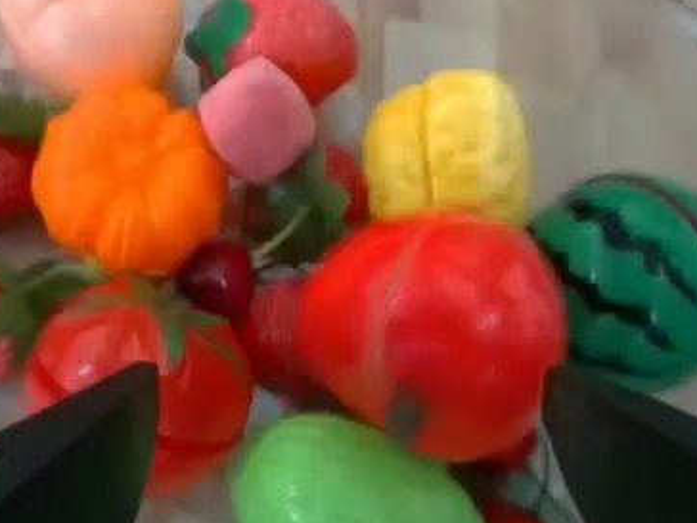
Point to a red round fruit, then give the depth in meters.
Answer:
(435, 332), 0.127 meters

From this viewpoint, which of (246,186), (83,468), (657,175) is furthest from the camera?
(657,175)

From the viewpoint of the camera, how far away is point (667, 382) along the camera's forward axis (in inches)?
6.44

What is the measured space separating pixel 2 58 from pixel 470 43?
0.167 m

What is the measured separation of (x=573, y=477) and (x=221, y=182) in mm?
108

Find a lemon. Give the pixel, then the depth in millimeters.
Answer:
[449,148], 167 millimeters

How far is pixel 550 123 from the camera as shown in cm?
24.0

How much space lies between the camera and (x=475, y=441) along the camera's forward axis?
13.2cm

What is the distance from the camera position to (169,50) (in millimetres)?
172

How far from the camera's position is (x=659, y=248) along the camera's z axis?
158 millimetres

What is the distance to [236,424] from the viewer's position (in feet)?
0.470

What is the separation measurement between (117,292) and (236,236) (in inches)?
1.64

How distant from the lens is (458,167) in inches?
6.56

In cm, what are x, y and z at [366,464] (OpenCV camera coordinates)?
(0.4, 4.5, 13.7)

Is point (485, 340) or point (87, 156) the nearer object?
point (485, 340)

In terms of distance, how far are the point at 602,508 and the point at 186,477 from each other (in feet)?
0.290

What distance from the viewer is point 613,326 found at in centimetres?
15.7

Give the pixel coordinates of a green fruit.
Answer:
(349, 518)

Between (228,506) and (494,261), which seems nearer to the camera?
(494,261)

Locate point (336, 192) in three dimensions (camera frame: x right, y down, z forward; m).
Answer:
(-0.004, -0.019, 0.173)
